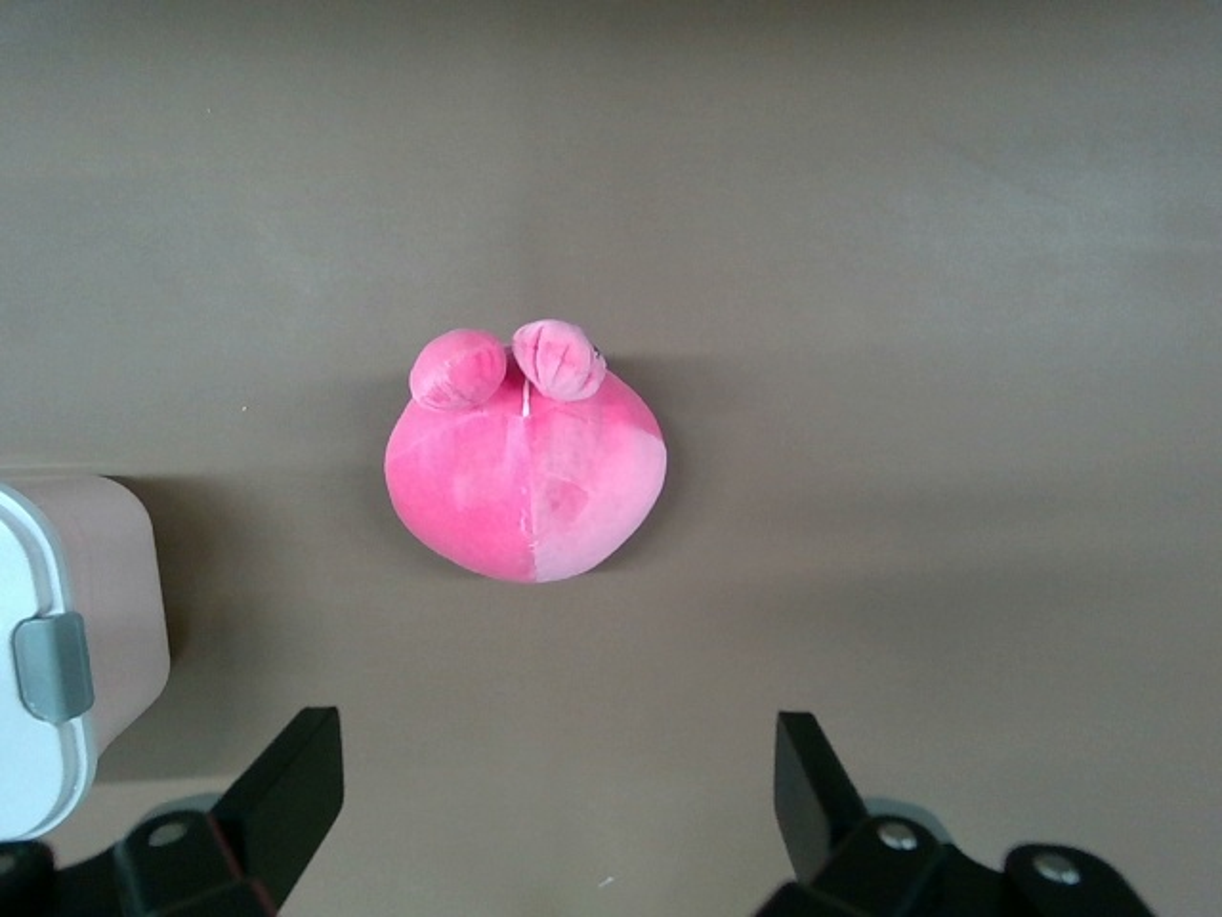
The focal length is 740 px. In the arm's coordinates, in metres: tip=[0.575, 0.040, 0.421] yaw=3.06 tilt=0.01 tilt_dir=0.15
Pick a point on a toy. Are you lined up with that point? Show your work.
Toy: at (526, 461)
Where the gripper would land: (597, 499)
Gap right in the picture: about -0.042 m
Gap up in the picture: about 0.027 m
Picture right, in the arm's axes = (cos(yaw), sin(yaw)) = (cos(3.06), sin(3.06)) = (-0.997, 0.082)
Picture up, in the arm's axes = (-sin(yaw), cos(yaw)) = (-0.082, -0.997)
Move = gap right * picture right + gap up * picture up = -0.042 * (-0.997, 0.082) + 0.027 * (-0.082, -0.997) = (0.040, -0.030) m
Target = tip + move = (0.575, 0.040) + (0.040, -0.030) = (0.615, 0.010) m
Distance to move = sqrt(0.040^2 + (-0.030)^2) = 0.050 m
Lined up (within 0.02 m)? 0.050 >= 0.02, so no
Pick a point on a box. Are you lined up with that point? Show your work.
Box: at (67, 652)
Where the gripper would land: (597, 499)
Gap right in the picture: about -0.316 m
Gap up in the picture: about -0.082 m
Picture right, in the arm's axes = (cos(yaw), sin(yaw)) = (cos(3.06), sin(3.06)) = (-0.997, 0.082)
Picture up, in the arm's axes = (-sin(yaw), cos(yaw)) = (-0.082, -0.997)
Move = gap right * picture right + gap up * picture up = -0.316 * (-0.997, 0.082) + (-0.082) * (-0.082, -0.997) = (0.322, 0.056) m
Target = tip + move = (0.575, 0.040) + (0.322, 0.056) = (0.897, 0.096) m
Distance to move = sqrt(0.322^2 + 0.056^2) = 0.327 m
Lined up (within 0.02 m)? 0.327 >= 0.02, so no
